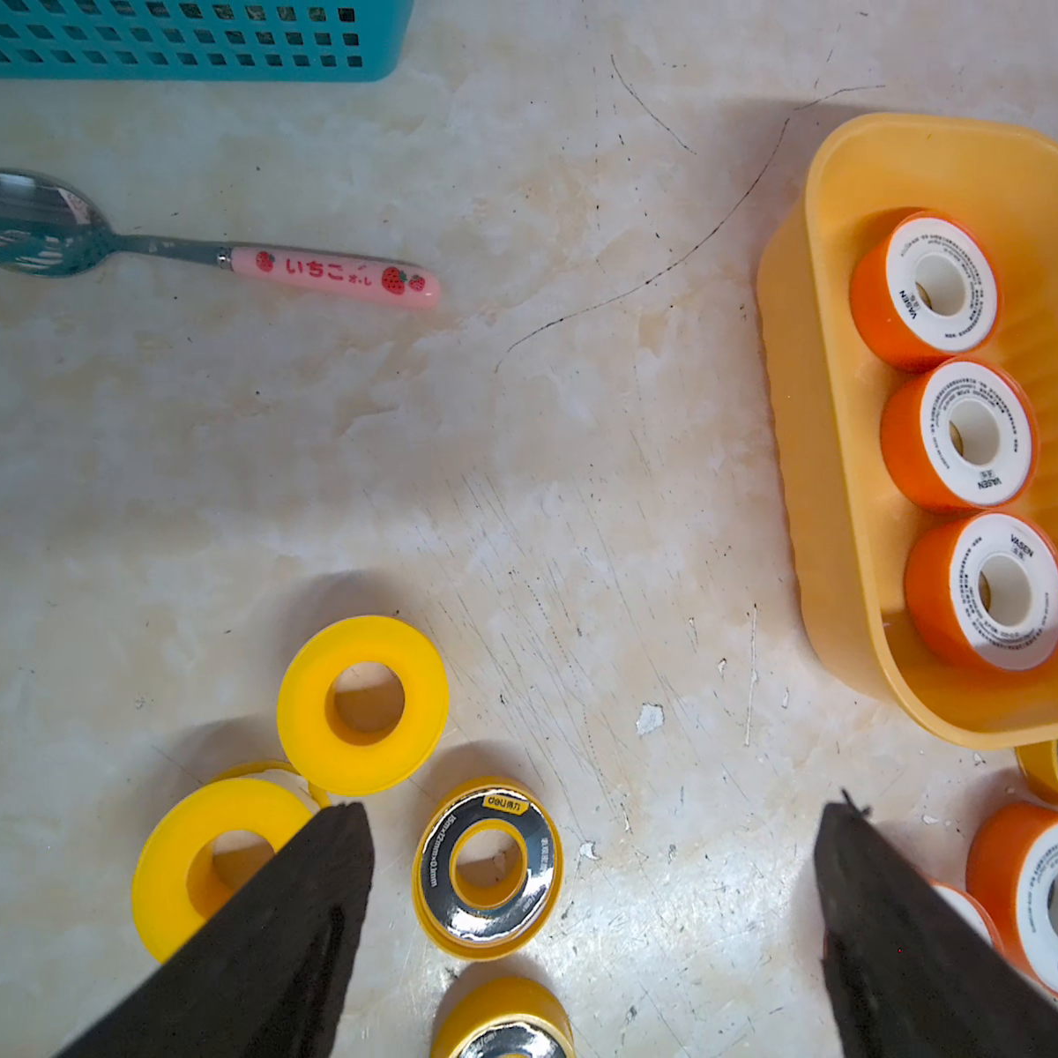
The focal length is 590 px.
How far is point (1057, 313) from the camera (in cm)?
28.9
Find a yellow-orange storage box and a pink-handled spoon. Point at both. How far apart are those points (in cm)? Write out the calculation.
Yellow-orange storage box: at (808, 478), depth ≈ 25.1 cm
Pink-handled spoon: at (186, 249), depth ≈ 23.5 cm
Gap across the image ≈ 26.7 cm
Depth gap = 25.1 - 23.5 = 1.6 cm
Straight-line distance = sqrt(gap across the image^2 + depth gap^2) = sqrt(26.7^2 + 1.6^2) = 26.7 cm
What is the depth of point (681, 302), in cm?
28.5
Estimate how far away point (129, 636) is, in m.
0.215
